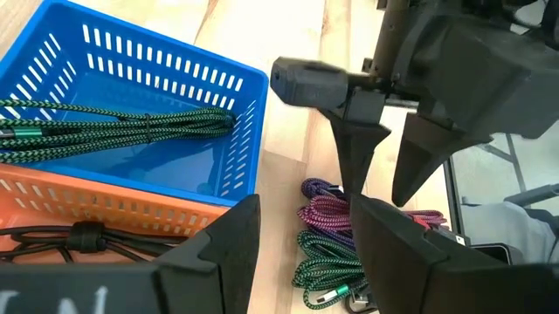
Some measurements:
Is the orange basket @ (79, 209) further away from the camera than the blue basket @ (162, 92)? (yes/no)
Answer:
no
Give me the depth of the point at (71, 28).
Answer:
19.3 centimetres
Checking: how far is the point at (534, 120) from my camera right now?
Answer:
12.5 centimetres
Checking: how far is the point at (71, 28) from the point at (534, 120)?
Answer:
27.7 centimetres
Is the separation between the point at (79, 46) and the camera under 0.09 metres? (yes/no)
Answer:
no
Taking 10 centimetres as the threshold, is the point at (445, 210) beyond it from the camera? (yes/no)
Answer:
yes
